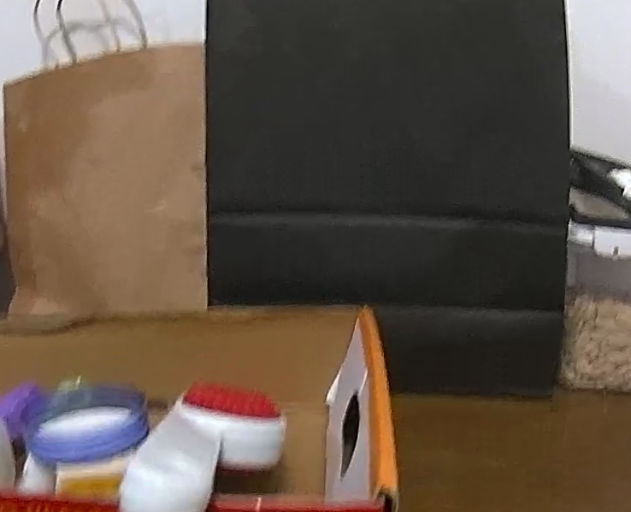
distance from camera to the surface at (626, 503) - 11.5in
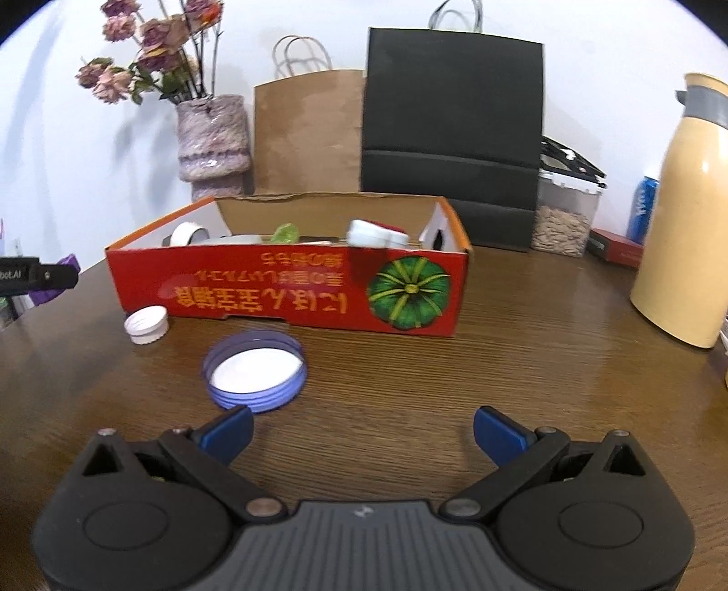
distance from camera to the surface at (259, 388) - 7.6in
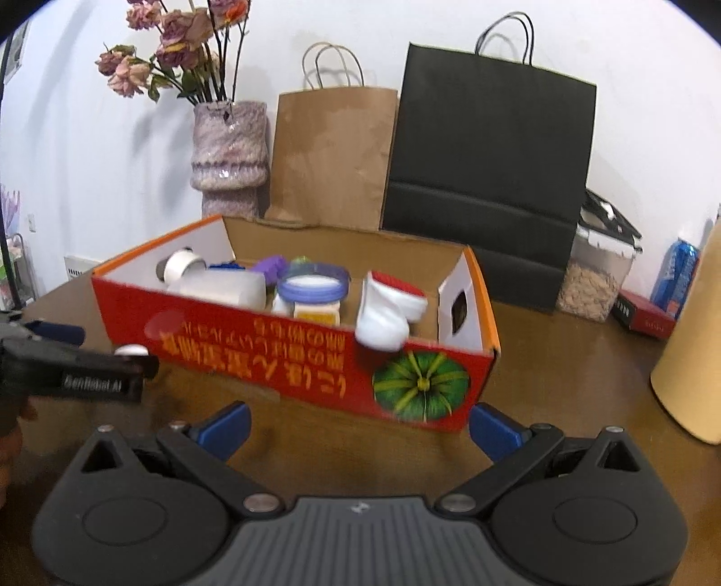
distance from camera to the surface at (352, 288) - 15.6in
